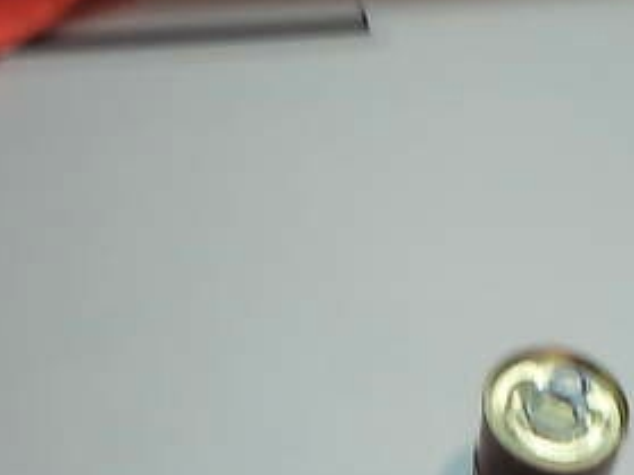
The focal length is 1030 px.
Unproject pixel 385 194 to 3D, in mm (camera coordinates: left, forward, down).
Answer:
(-37, 560, -24)

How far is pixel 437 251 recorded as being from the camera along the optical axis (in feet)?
1.731

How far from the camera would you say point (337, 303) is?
19.71 inches

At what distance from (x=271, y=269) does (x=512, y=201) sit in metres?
0.140

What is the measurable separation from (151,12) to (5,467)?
0.346 m

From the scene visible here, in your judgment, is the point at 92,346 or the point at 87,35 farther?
the point at 87,35

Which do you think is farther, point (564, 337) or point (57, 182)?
point (57, 182)

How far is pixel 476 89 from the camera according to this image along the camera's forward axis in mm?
634

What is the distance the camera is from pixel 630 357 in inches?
18.74

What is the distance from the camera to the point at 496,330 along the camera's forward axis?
0.488 metres

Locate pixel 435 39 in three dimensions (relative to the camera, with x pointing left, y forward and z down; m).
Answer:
(-0.077, 0.674, -0.129)

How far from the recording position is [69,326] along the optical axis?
0.488 meters

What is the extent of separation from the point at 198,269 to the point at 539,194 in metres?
0.191

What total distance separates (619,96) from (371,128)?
0.163 meters

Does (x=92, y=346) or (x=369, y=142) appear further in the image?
(x=369, y=142)

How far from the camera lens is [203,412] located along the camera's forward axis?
1.484 ft

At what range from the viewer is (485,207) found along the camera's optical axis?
55.4 cm

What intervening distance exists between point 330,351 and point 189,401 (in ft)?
0.221

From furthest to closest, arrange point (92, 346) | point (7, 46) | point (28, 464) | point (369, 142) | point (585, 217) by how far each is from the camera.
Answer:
1. point (7, 46)
2. point (369, 142)
3. point (585, 217)
4. point (92, 346)
5. point (28, 464)

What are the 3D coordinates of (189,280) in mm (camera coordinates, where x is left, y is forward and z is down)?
(61, 510, 21)

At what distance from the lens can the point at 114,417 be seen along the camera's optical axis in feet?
1.477

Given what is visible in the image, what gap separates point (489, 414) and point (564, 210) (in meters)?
0.217

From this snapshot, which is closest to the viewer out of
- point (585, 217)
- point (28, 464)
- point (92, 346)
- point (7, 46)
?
point (28, 464)
